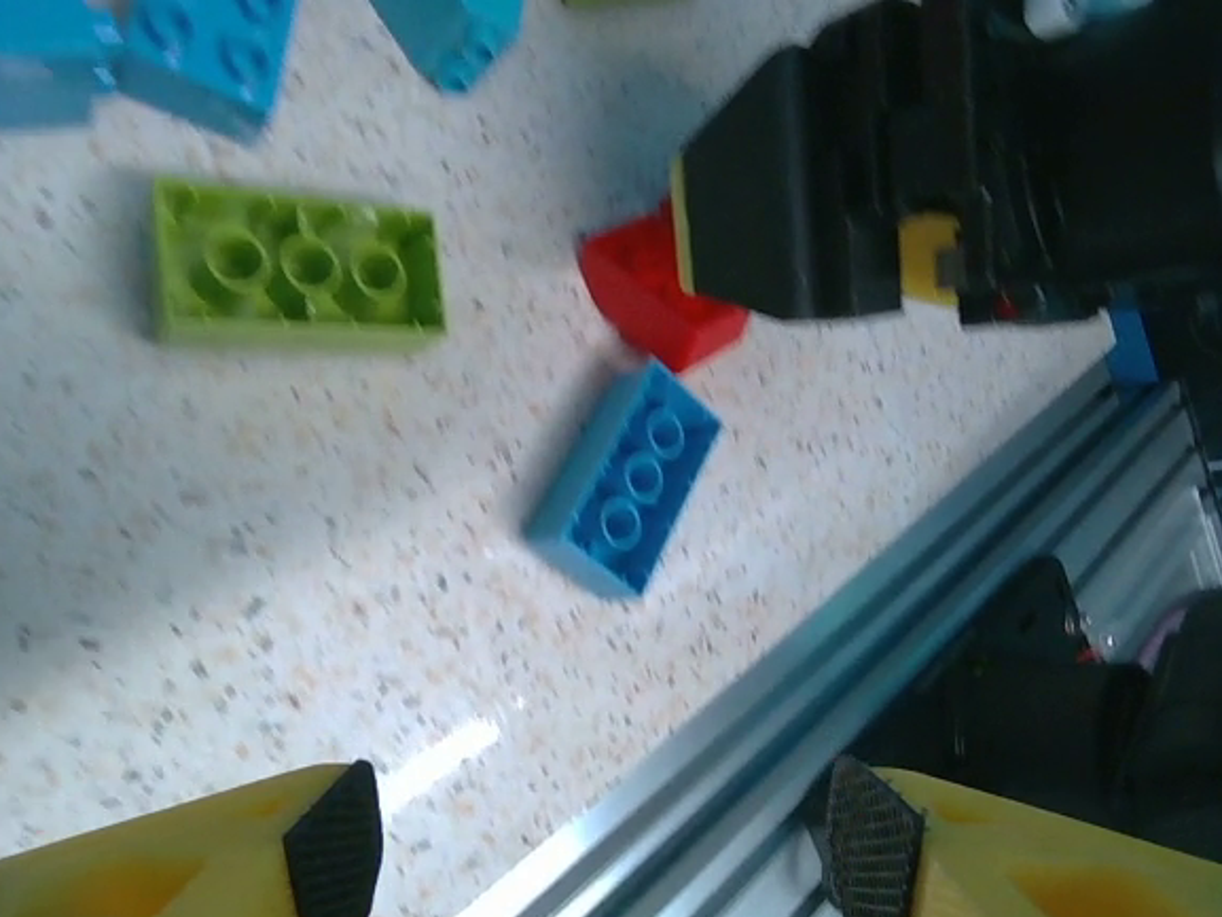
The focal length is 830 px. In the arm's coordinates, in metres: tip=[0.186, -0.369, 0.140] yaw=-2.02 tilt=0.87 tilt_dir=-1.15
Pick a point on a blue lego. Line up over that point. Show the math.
Blue lego: at (623, 477)
Going straight down, the gripper lands at: (284, 718)
Offset right in the picture: about 0.082 m
Offset up in the picture: about 0.064 m
Picture right, in the arm's axes = (cos(yaw), sin(yaw)) = (cos(-2.02), sin(-2.02)) = (-0.434, -0.901)
Picture up, in the arm's axes = (-sin(yaw), cos(yaw)) = (0.901, -0.434)
Move = offset right * picture right + offset up * picture up = 0.082 * (-0.434, -0.901) + 0.064 * (0.901, -0.434) = (0.022, -0.102) m
New position = tip + move = (0.186, -0.369) + (0.022, -0.102) = (0.208, -0.471) m
Length of the move = sqrt(0.022^2 + (-0.102)^2) = 0.104 m
Lined up already (within 0.02 m)? 0.104 >= 0.02, so no
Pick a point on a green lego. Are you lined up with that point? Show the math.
Green lego: at (301, 261)
Going straight down, the gripper lands at: (284, 718)
Offset right in the picture: about -0.007 m, after correcting for the viewing angle (in raw pixels, the point is right of the landing spot)
Offset up in the picture: about 0.105 m
Picture right, in the arm's axes = (cos(yaw), sin(yaw)) = (cos(-2.02), sin(-2.02)) = (-0.434, -0.901)
Picture up, in the arm's axes = (-sin(yaw), cos(yaw)) = (0.901, -0.434)
Move = offset right * picture right + offset up * picture up = -0.007 * (-0.434, -0.901) + 0.105 * (0.901, -0.434) = (0.098, -0.039) m
New position = tip + move = (0.186, -0.369) + (0.098, -0.039) = (0.284, -0.408) m
Length of the move = sqrt(0.098^2 + (-0.039)^2) = 0.105 m
Lined up (within 0.02 m)? 0.105 >= 0.02, so no
